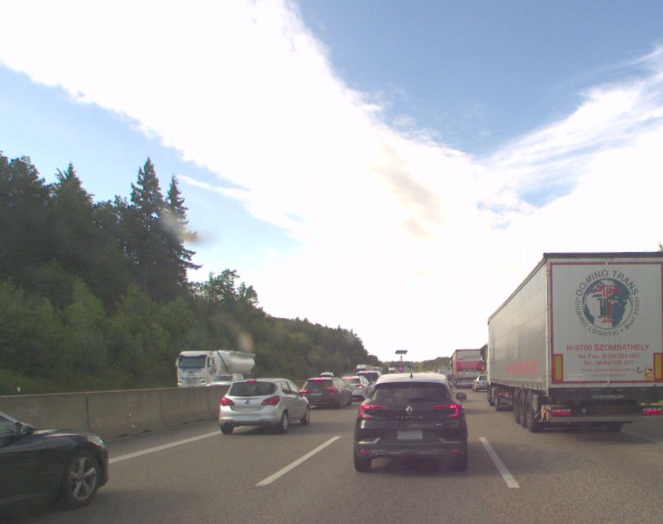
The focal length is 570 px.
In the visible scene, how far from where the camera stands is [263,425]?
14.6 meters

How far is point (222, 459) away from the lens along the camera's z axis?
10.6 metres

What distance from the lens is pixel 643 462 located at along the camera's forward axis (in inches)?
321

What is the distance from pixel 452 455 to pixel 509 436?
5.53m

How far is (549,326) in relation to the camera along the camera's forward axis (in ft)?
35.5

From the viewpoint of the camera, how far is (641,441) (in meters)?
10.6

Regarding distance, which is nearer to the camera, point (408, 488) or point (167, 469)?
point (408, 488)

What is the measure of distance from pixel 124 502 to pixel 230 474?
198cm

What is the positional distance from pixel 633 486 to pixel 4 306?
5144 centimetres

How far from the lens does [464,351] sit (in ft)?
179

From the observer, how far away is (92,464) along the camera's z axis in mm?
7215

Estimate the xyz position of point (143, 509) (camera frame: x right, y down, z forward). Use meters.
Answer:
(-2.14, 2.86, 6.75)

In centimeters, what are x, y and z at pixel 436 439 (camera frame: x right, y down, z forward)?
(156, 258, 799)

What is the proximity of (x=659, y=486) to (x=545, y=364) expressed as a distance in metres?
4.79

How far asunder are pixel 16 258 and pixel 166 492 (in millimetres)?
92897

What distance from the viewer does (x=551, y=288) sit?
441 inches

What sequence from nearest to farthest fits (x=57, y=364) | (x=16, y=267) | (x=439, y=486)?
(x=439, y=486), (x=57, y=364), (x=16, y=267)

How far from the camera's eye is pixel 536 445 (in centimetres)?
1093

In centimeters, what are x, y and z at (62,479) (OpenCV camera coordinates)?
(-296, 245, 675)

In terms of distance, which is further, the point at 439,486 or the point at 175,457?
the point at 175,457

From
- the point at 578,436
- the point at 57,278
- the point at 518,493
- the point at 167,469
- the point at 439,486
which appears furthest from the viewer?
the point at 57,278

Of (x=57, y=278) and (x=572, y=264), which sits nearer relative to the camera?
(x=572, y=264)

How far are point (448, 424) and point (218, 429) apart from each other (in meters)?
10.4
